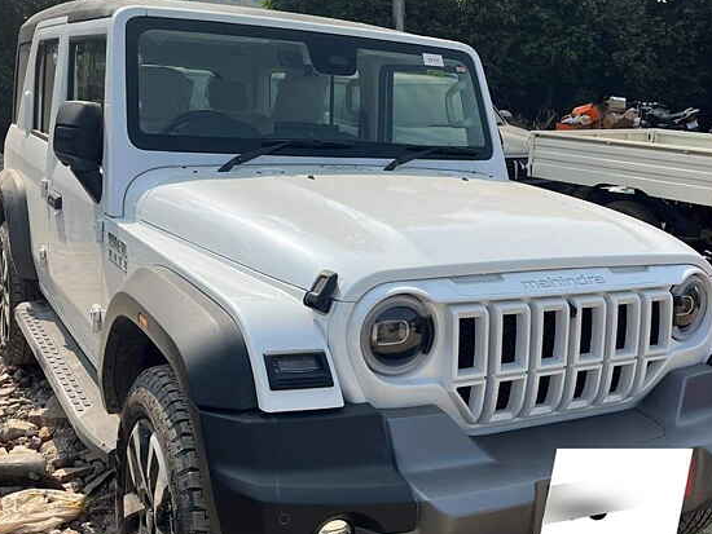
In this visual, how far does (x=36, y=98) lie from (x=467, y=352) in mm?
3082

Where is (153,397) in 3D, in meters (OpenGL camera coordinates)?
(-0.53, -0.34, -2.31)

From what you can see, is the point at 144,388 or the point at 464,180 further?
the point at 464,180

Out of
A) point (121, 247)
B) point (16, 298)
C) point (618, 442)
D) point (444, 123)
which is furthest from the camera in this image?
point (16, 298)

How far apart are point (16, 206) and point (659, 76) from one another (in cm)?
2137

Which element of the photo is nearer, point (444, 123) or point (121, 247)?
point (121, 247)

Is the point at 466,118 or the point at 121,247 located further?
the point at 466,118

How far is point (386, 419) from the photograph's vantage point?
6.79 feet

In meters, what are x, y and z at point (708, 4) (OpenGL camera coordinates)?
(9.33, 6.95, -22.98)

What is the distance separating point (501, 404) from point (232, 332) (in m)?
0.72

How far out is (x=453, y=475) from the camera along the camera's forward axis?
205cm

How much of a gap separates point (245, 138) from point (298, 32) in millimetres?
515

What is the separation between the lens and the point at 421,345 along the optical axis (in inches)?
84.8

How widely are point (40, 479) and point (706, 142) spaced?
7031 millimetres

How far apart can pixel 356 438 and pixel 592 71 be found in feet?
74.7

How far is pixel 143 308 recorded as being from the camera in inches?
96.0

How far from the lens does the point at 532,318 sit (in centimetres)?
222

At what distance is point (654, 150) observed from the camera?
22.4 ft

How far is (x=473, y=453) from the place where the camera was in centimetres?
211

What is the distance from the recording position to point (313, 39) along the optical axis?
348 cm

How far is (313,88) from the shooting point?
11.2 ft

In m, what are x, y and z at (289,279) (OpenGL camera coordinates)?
(-0.17, -0.03, -2.28)

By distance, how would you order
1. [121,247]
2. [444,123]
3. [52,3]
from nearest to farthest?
[121,247] → [444,123] → [52,3]
